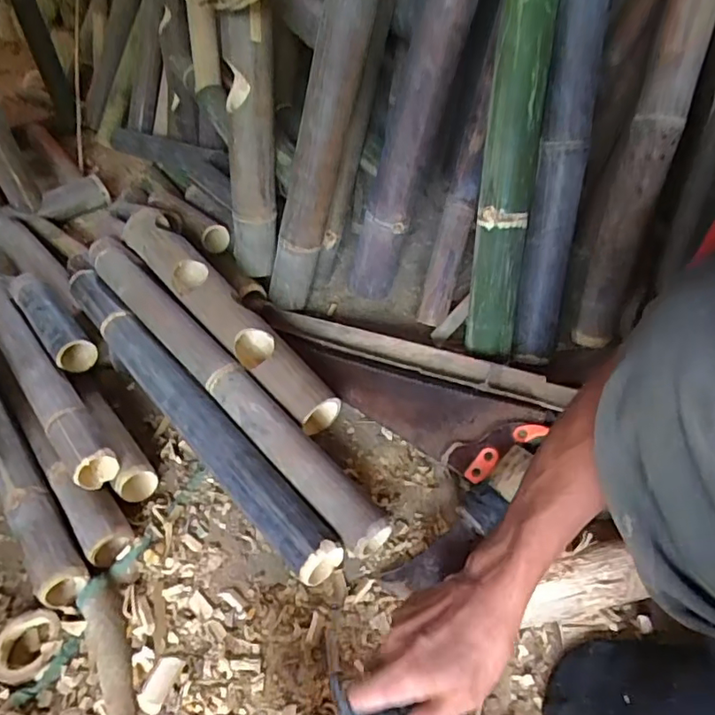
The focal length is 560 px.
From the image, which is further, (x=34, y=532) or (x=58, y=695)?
(x=34, y=532)

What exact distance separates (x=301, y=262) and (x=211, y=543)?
0.473m

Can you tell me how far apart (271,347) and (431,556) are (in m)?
0.391

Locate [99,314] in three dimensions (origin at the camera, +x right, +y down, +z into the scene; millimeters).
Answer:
(-412, -69, 901)

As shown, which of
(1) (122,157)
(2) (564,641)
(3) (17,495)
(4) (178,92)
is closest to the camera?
(2) (564,641)

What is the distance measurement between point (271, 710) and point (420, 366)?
46.8 cm

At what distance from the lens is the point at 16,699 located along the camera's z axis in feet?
1.932

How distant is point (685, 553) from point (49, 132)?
1.947 meters

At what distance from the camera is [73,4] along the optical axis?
2.254m

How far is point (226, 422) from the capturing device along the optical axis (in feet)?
2.474

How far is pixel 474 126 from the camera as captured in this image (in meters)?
0.877

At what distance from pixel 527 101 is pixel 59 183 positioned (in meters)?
1.207

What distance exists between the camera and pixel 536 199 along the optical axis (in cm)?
77.7

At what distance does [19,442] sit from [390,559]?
55.1 cm

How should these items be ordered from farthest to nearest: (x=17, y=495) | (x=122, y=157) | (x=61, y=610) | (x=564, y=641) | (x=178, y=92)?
1. (x=122, y=157)
2. (x=178, y=92)
3. (x=17, y=495)
4. (x=61, y=610)
5. (x=564, y=641)

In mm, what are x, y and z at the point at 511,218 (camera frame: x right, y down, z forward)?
(211, -191, 770)

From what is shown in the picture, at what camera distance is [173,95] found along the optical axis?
4.556 feet

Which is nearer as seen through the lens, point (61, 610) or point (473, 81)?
point (61, 610)

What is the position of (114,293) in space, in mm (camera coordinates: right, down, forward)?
(-394, -104, 914)

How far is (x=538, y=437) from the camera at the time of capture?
694mm

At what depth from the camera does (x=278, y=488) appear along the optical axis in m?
0.685

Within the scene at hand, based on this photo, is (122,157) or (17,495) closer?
(17,495)

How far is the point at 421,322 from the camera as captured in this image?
0.942m
